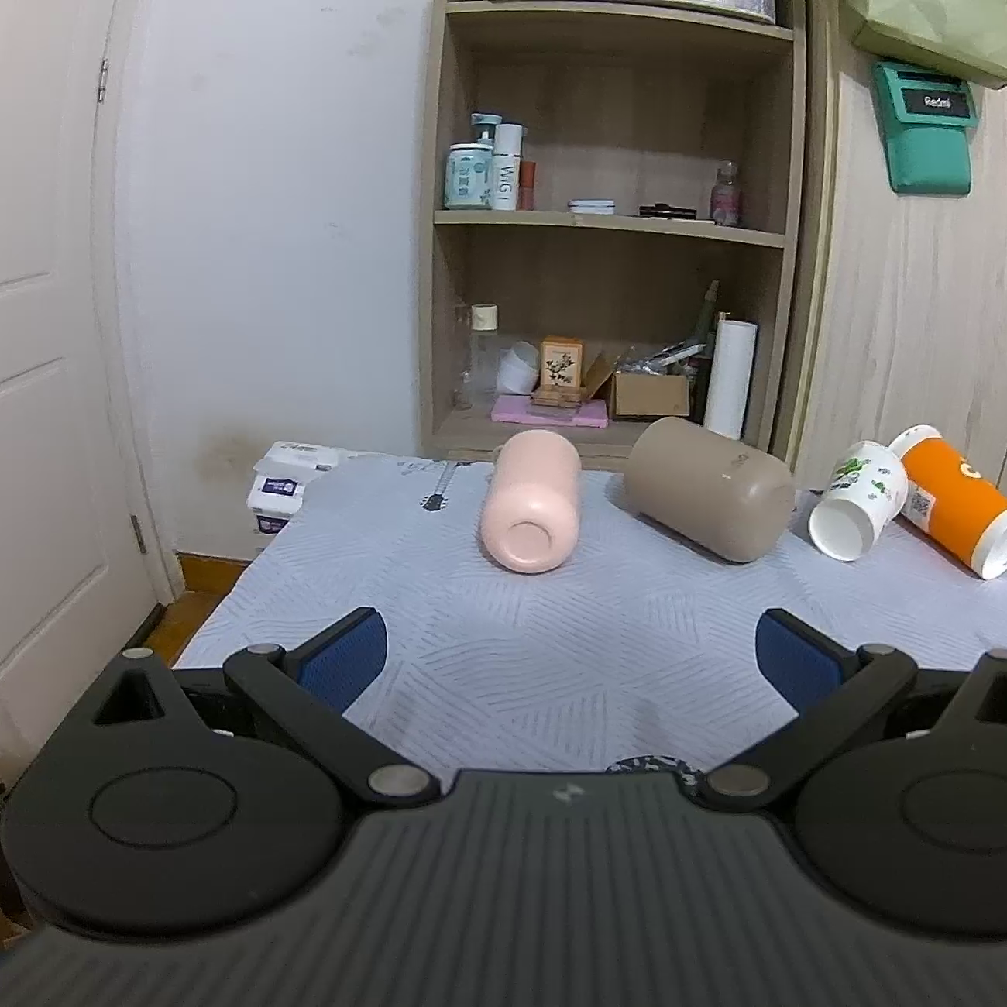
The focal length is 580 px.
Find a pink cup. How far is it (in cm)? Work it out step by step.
Pixel: (529, 519)
Endpoints: (486, 499), (578, 502)
Size in pixels = sqrt((578 - 486)^2 + (502 - 499)^2) = 92 px
Physical size: about 5.6 cm
Distance = focal length * physical size / size in pixels = 580 * 5.6 / 92 = 35.3 cm
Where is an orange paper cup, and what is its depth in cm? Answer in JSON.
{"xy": [955, 505], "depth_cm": 38.6}
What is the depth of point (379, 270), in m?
1.043
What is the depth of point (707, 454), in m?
0.376
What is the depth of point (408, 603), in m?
0.321
